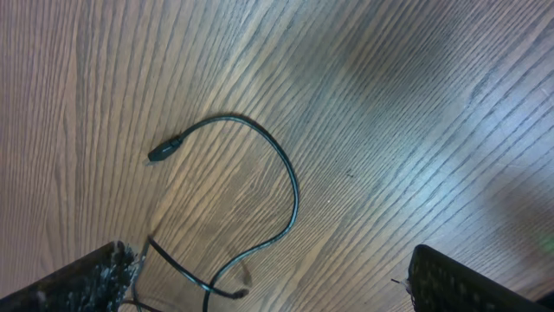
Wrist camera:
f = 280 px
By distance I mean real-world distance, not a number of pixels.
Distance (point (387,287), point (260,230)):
15 cm
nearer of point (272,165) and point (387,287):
point (272,165)
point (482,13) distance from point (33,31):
35 cm
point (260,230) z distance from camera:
30 cm
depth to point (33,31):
24 cm
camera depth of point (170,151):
27 cm
